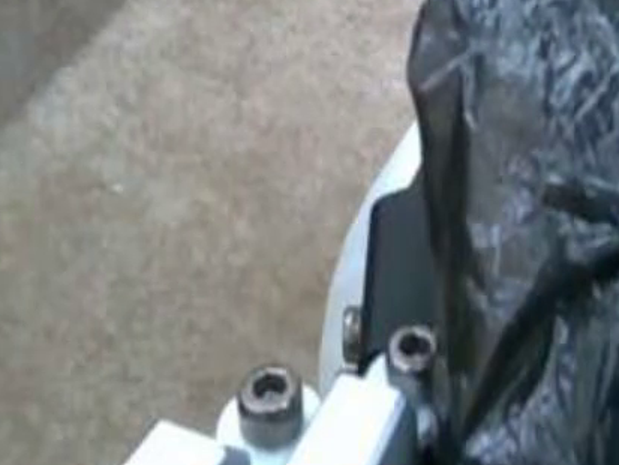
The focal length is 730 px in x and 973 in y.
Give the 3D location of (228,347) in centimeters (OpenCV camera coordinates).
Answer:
(-4.8, 5.2, 47.3)

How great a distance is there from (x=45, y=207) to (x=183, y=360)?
0.13 metres

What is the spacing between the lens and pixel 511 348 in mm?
82

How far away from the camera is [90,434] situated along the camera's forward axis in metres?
0.45

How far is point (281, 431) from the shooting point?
9.6 centimetres

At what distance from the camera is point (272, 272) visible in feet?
1.62

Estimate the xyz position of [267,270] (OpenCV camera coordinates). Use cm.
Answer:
(-2.6, 1.8, 49.6)

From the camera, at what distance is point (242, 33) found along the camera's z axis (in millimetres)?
585

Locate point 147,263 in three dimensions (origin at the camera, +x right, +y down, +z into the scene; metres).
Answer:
(-0.102, 0.014, 0.497)

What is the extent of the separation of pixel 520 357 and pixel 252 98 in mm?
487

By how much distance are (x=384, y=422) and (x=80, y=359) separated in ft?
1.34

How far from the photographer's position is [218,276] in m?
0.49

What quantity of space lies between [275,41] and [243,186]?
0.356 ft

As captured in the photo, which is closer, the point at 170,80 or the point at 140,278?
the point at 140,278

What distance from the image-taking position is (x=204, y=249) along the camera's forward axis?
19.75 inches

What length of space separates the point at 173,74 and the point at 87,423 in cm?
20.7

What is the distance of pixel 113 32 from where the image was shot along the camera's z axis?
0.58m

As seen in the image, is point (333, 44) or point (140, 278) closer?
point (140, 278)

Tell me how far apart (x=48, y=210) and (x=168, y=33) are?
14.0 centimetres

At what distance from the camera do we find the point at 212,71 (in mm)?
568
